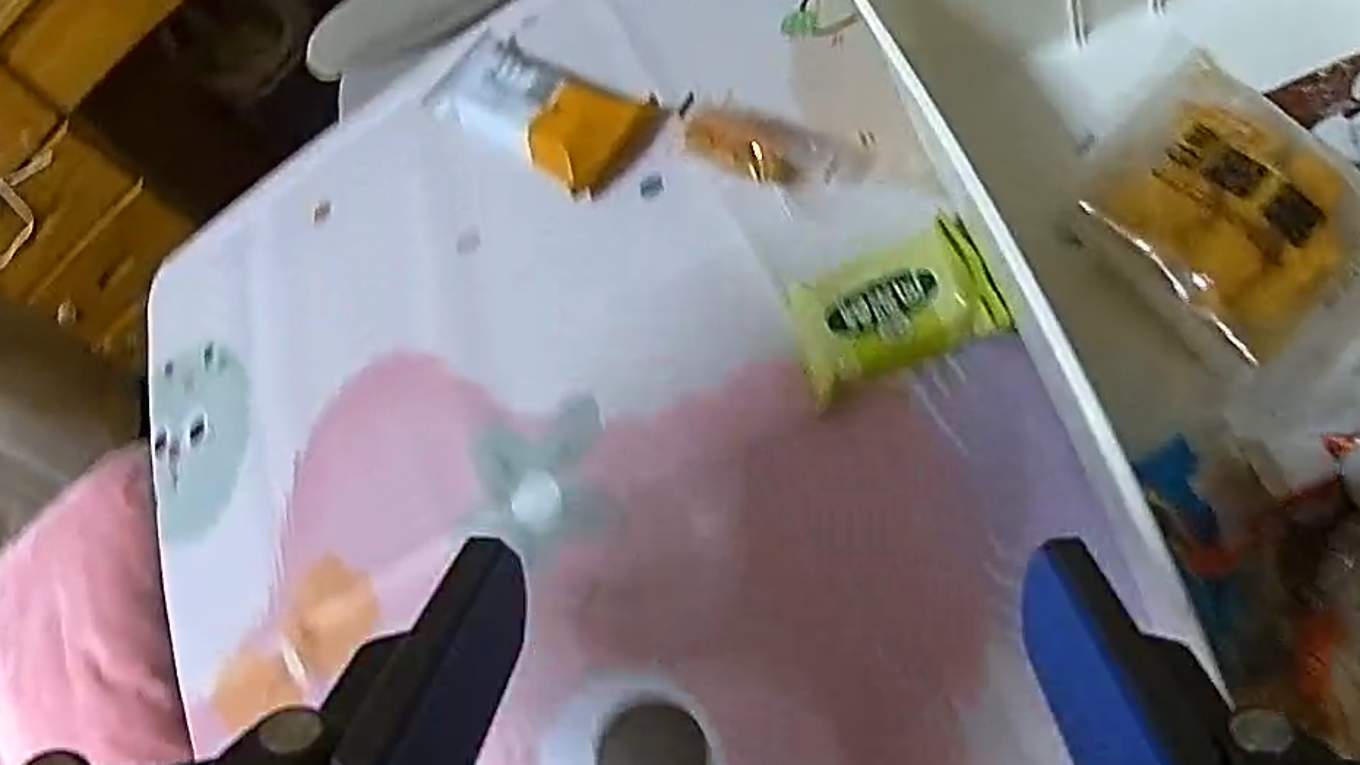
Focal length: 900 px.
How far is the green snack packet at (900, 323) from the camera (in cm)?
30.8
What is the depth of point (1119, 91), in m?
0.32
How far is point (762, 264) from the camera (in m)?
0.34
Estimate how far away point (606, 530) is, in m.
0.31
